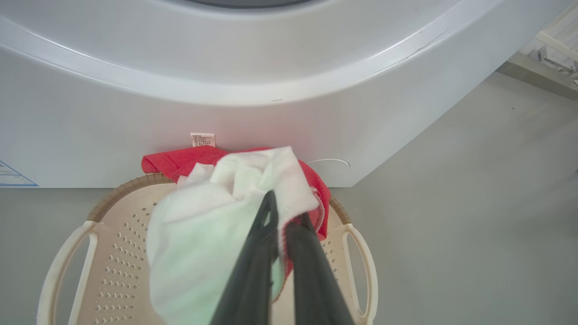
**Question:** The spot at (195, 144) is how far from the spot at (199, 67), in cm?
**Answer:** 10 cm

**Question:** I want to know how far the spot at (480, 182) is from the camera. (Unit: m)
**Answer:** 0.70 m

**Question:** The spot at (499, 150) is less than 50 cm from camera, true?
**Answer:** No

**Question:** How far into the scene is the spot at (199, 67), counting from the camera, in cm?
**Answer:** 20 cm

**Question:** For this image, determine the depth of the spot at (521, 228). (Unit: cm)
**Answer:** 66 cm

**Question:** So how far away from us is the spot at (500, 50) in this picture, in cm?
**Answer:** 21 cm

